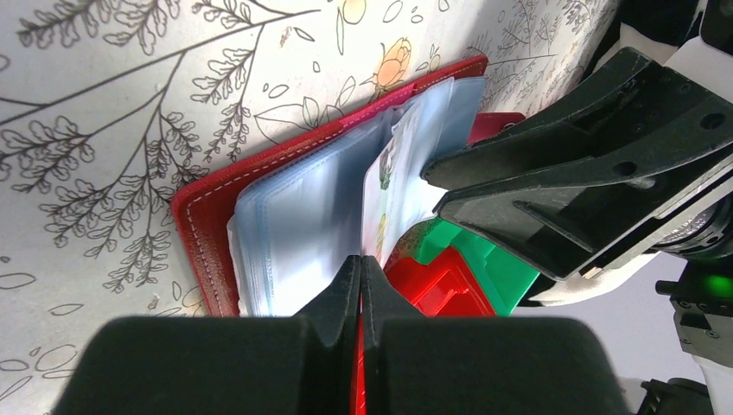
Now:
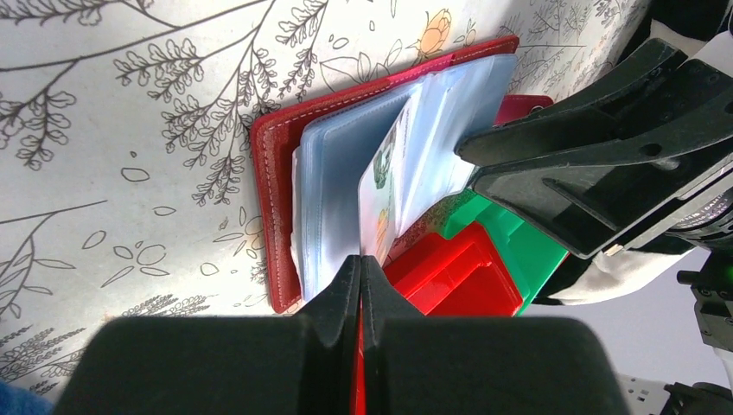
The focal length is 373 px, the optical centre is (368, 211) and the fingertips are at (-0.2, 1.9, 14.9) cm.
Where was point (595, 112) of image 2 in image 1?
[568, 128]
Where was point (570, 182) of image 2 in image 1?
[543, 204]
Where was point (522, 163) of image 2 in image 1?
[490, 186]
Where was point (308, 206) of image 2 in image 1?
[253, 264]
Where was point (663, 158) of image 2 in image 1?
[638, 178]
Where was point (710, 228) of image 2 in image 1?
[689, 243]
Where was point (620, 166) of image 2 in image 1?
[593, 187]
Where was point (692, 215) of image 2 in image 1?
[671, 232]
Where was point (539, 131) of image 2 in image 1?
[509, 151]
